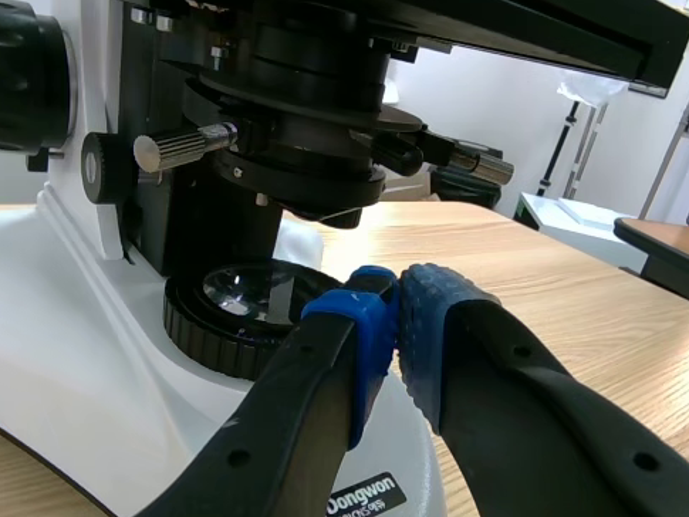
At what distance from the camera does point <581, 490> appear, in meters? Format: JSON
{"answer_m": 0.068}
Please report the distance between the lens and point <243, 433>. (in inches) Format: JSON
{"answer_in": 2.9}
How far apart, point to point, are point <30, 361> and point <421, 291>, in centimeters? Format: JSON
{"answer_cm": 13.1}
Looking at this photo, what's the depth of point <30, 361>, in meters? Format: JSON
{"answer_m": 0.175}
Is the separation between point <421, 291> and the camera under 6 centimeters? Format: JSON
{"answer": false}
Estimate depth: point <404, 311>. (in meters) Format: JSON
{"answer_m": 0.125}
